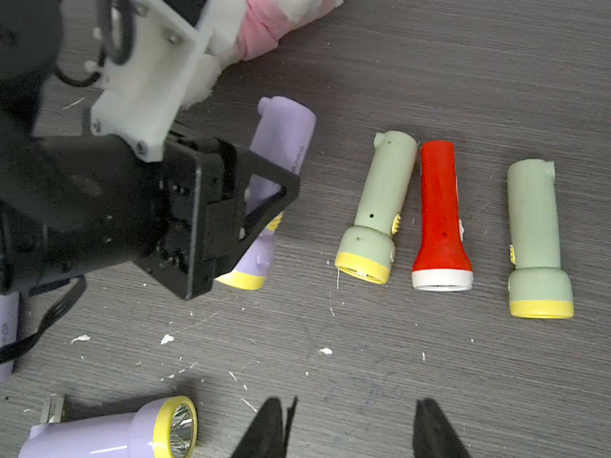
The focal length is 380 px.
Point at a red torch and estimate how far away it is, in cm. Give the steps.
Location: (441, 269)
Endpoints: (442, 141), (442, 291)
Size in pixels = 291 - 141 = 150 px
Physical size ≈ 11.4 cm
Distance = focal length · physical size / size in pixels = 380 · 11.4 / 150 = 28.9 cm
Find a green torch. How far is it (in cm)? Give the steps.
Location: (539, 286)
Endpoints: (530, 159), (542, 317)
Size in pixels = √((542 - 530)² + (317 - 159)²) = 158 px
Physical size ≈ 11.8 cm
Distance = focal length · physical size / size in pixels = 380 · 11.8 / 158 = 28.4 cm
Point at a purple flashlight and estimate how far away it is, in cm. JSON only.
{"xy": [144, 440], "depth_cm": 27.0}
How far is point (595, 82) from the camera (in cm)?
36.9
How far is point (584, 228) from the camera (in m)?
0.335
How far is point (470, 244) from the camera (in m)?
0.335
